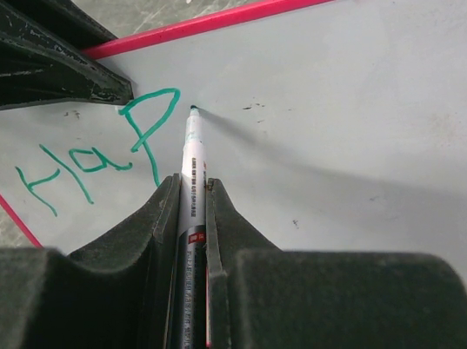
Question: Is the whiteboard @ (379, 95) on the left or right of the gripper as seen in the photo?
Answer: Right.

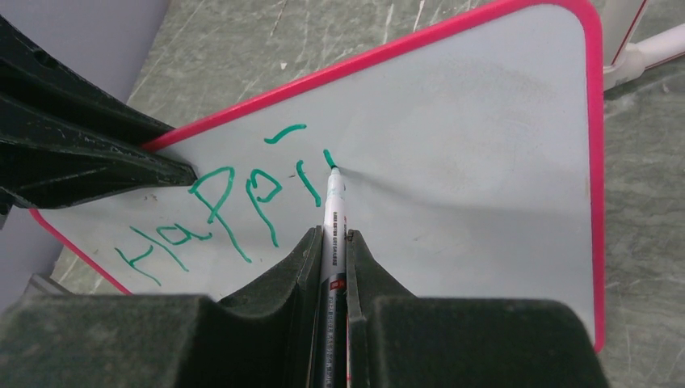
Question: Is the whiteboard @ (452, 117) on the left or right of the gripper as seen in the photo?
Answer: Right.

